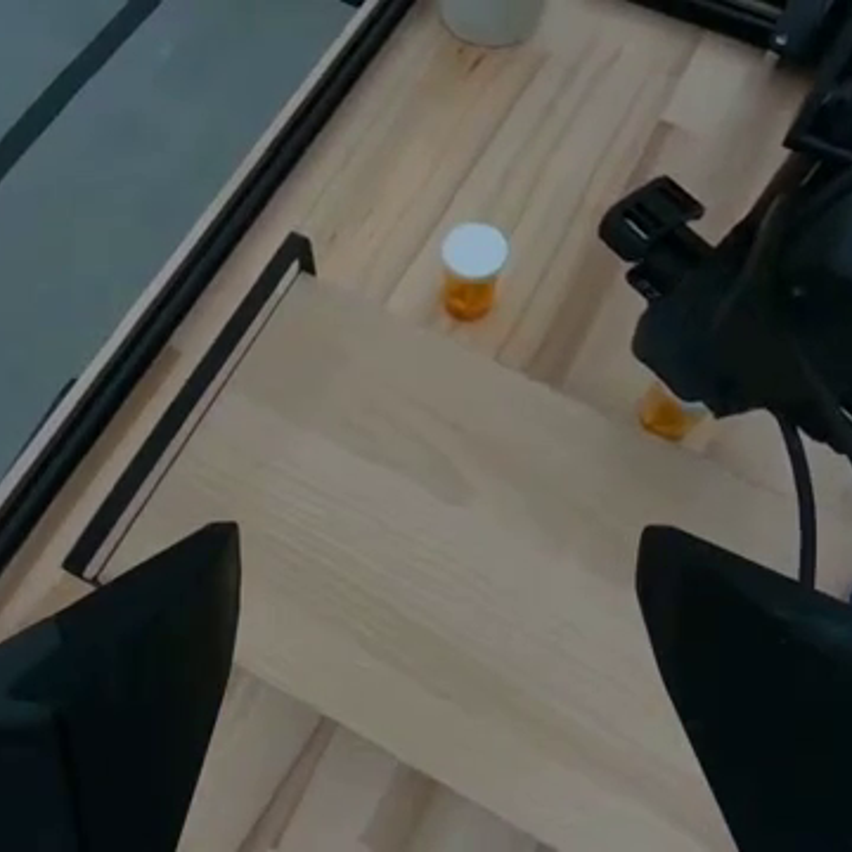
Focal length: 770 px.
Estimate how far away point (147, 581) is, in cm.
8.4
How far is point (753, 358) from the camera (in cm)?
30.9
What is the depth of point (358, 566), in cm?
36.7
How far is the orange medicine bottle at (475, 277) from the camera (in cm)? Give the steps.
Physical size ≈ 7.0 cm
Opposite edges: (475, 223), (475, 318)
Size in the image = 318 − 223 = 95 px
Depth = focal length × physical size / size in the image = 770 × 7.0 / 95 = 56.7 cm
